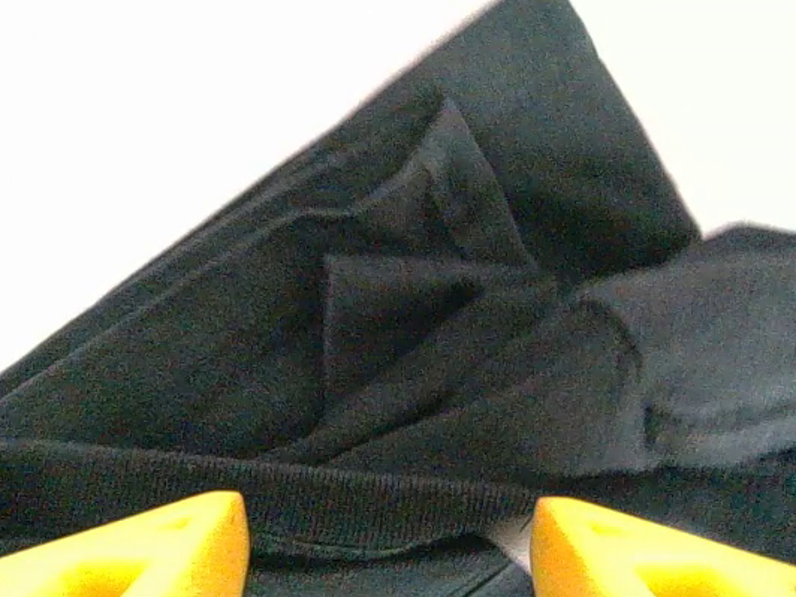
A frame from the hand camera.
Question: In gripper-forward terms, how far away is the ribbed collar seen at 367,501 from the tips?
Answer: 5 millimeters.

